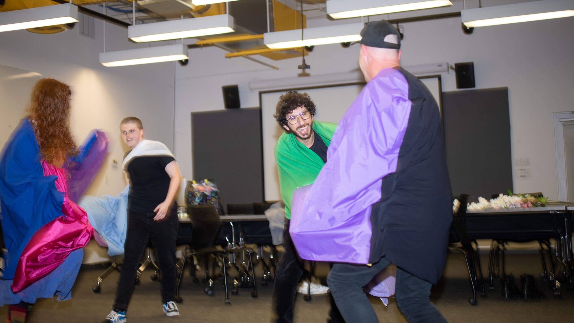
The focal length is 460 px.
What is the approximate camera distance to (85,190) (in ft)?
9.57

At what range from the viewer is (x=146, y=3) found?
5324 millimetres

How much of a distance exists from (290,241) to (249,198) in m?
6.07

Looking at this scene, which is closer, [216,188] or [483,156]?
[216,188]

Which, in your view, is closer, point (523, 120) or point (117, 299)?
point (117, 299)

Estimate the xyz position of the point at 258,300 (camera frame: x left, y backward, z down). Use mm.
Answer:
(272, -4344, 1311)

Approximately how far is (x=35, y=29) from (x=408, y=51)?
5.66m

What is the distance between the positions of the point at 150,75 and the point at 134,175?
214 inches

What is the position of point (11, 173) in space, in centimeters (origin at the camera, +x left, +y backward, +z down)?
(151, -251, 6)

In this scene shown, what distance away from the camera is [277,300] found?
8.34ft

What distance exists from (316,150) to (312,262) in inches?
87.6

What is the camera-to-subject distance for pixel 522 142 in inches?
290

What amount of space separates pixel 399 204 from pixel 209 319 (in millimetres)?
2553

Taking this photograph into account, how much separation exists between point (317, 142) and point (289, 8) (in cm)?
489

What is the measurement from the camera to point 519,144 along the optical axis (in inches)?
290

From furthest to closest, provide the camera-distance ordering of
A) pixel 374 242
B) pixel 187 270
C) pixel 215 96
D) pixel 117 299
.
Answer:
pixel 215 96 > pixel 187 270 > pixel 117 299 > pixel 374 242

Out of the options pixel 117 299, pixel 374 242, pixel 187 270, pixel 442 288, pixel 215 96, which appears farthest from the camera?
pixel 215 96

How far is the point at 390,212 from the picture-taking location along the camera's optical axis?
1.59m

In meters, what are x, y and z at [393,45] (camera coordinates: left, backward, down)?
(-0.40, -1.74, -0.44)

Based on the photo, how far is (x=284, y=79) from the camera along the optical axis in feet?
27.2

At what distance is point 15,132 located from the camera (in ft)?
8.42

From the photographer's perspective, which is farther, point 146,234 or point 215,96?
point 215,96

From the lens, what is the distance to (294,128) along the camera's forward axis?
2.51 meters
